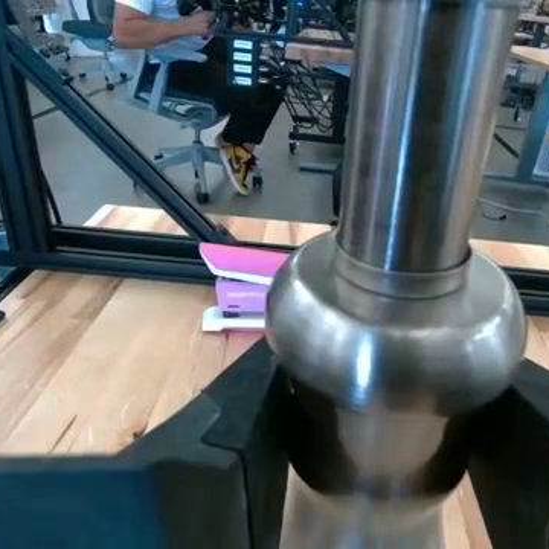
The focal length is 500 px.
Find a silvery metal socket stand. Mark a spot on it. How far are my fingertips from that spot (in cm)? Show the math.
Where the fingertips would meet: pixel (371, 357), depth ≈ 10.9 cm
Silvery metal socket stand: pixel (397, 314), depth ≈ 7.0 cm
Forward = object depth - fingertip depth = 7.0 - 10.9 = -3.9 cm
Right of the fingertips ≈ 0.0 cm
Down from the fingertips ≈ -1.3 cm
Distance = √(forward² + right² + down²) = √((-3.9)² + 0.0² + (-1.3)²) = 4.1 cm
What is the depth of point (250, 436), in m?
0.06
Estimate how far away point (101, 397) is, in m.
0.38
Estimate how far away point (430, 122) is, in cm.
6.0
